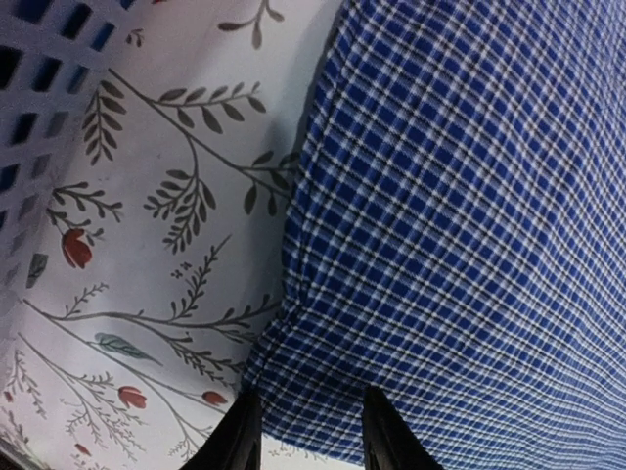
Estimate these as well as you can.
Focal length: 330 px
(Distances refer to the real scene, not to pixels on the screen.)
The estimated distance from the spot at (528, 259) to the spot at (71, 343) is 15.5 cm.
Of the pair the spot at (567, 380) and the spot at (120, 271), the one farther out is the spot at (567, 380).
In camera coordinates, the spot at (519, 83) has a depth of 7.7 cm.
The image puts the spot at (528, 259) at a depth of 8.9 cm.
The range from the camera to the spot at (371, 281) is 8.7 cm.
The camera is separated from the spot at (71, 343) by 9.2 cm.
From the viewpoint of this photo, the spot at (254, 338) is 9.5 cm away.
